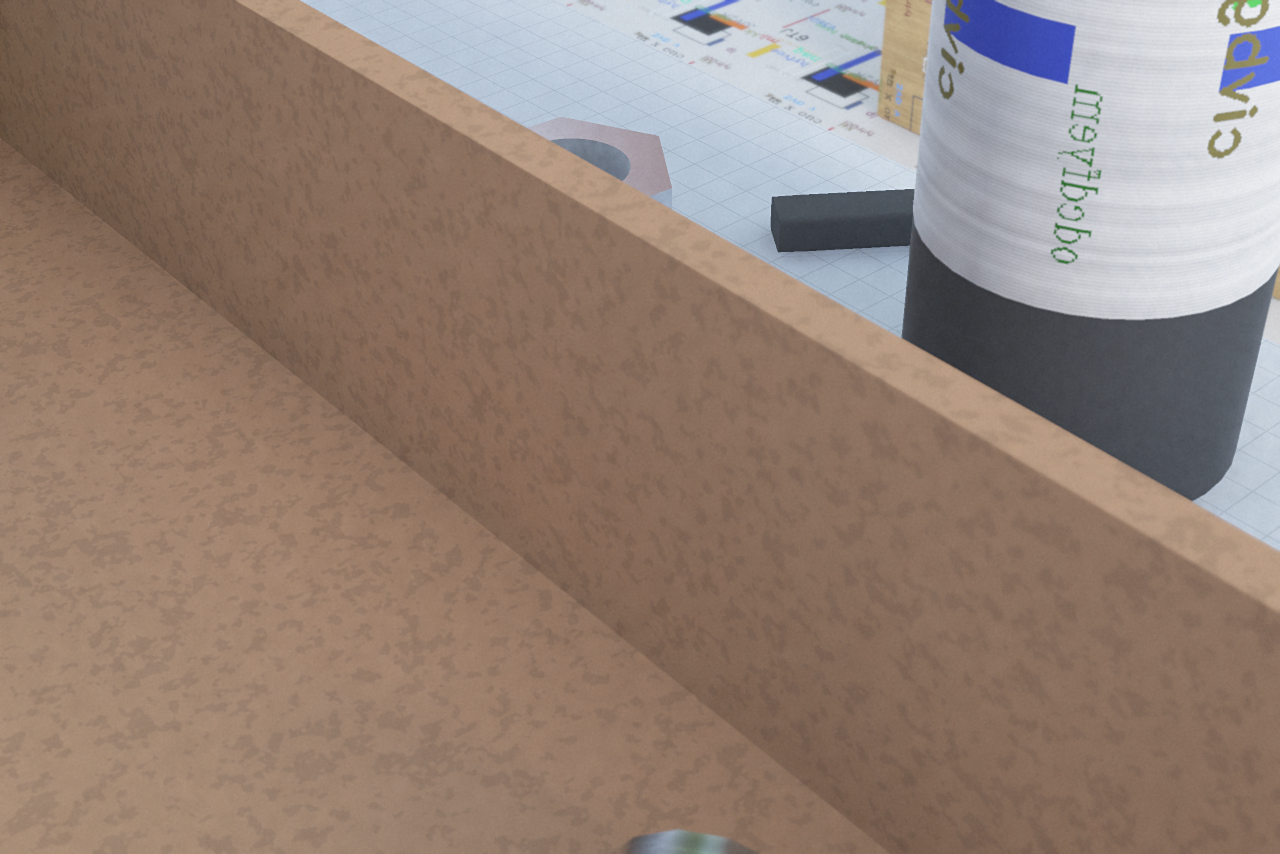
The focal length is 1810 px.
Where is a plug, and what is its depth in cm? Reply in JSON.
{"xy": [842, 220], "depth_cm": 36.7}
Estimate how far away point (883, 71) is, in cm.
201.9
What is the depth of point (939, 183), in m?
0.286
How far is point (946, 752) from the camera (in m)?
0.221
